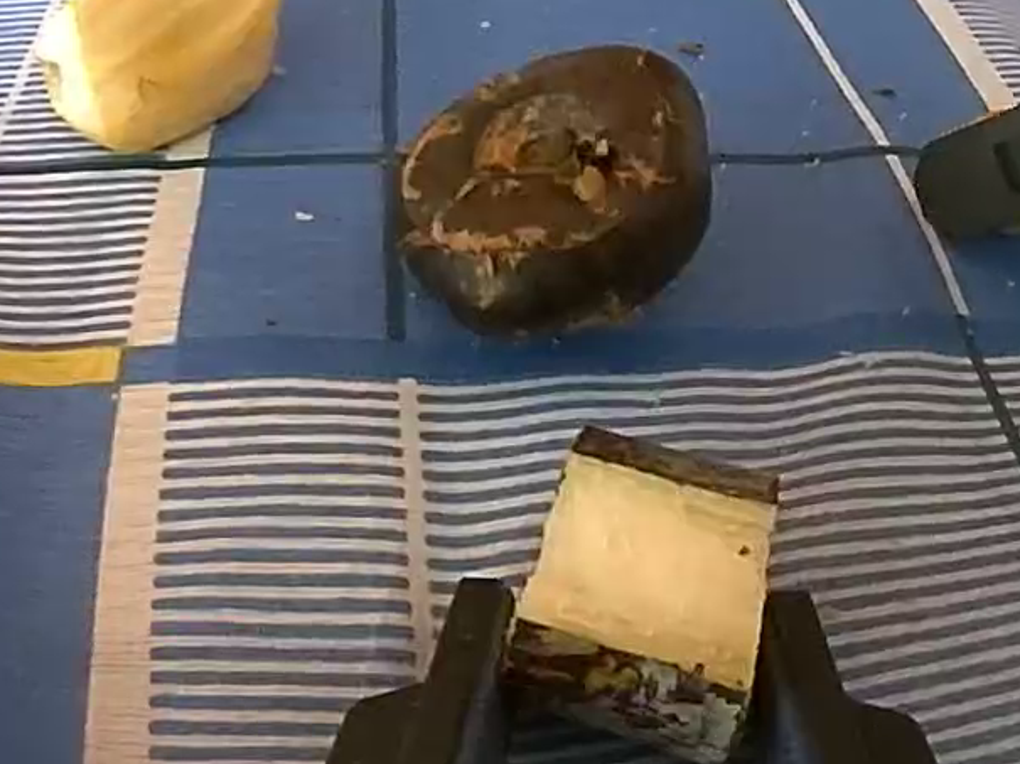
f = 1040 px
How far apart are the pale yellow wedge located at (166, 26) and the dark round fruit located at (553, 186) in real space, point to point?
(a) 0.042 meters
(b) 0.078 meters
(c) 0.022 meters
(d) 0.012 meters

b

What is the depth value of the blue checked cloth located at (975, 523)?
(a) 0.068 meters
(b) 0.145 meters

b

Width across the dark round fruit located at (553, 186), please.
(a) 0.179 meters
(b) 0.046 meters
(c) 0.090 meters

b

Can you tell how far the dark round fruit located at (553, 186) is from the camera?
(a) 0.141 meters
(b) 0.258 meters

a

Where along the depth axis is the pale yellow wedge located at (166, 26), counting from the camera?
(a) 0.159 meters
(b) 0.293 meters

a

